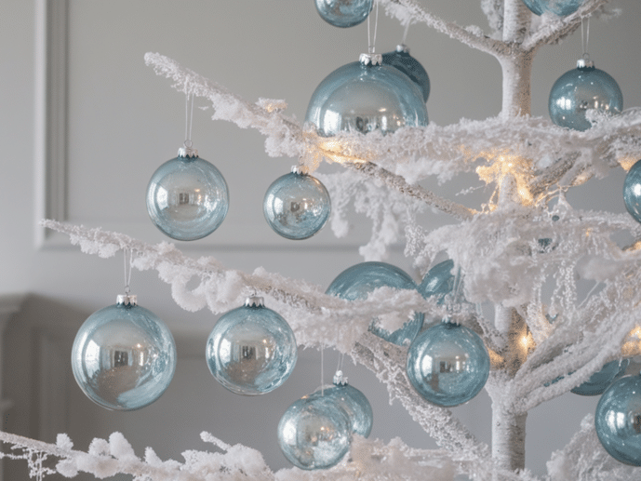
distance camera the blue glass bauble @ <366, 100>
Measure in m. A rough figure will do. Number only.
0.83

depth of the spot at pixel <345, 319>
Measure in m. A rough figure will do. Number only.
0.83

In this picture, how far from the camera is the spot at pixel <267, 343> (m)? A rough figure will do. Number only.
0.84

Is the spot at pixel <340, 100> less than 2m from the camera?
yes

